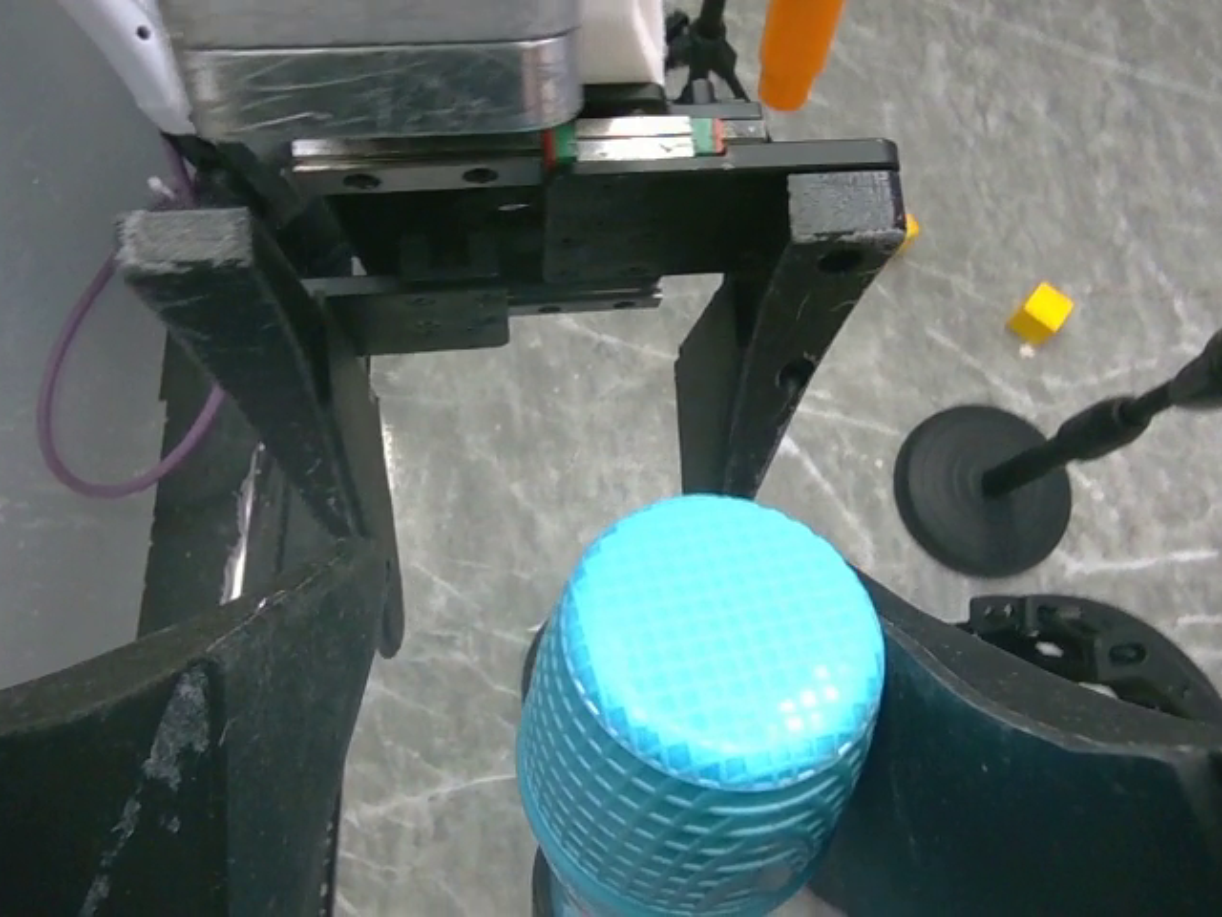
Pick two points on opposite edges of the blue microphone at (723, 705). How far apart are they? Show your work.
True size ≈ 4.3 cm
Opposite edges: (526, 705), (877, 705)
Size in the image = 877 - 526 = 351 px
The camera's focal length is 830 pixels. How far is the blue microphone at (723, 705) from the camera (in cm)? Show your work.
Depth = focal length × true size / size in the image = 830 × 4.3 / 351 = 10.2 cm
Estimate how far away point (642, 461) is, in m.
0.52
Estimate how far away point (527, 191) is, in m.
0.17
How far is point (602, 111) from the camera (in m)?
0.14
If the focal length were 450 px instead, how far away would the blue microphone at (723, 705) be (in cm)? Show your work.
Depth = focal length × true size / size in the image = 450 × 4.3 / 351 = 5.5 cm
